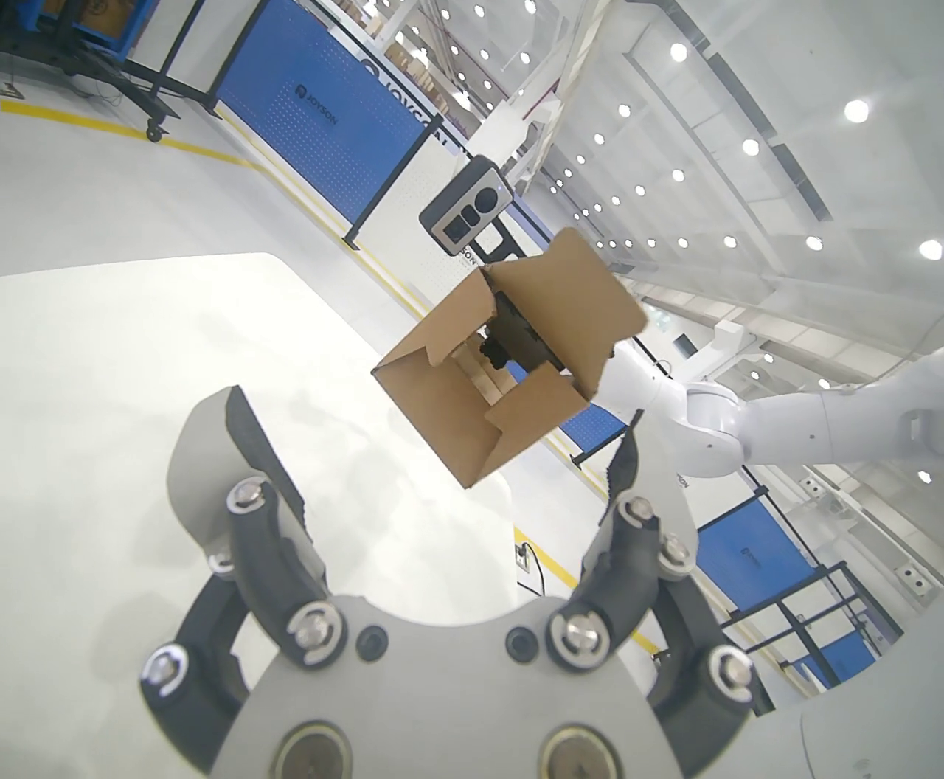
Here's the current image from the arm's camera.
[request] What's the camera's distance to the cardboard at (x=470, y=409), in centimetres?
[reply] 18.0
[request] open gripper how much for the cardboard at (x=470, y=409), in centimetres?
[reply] 7.9
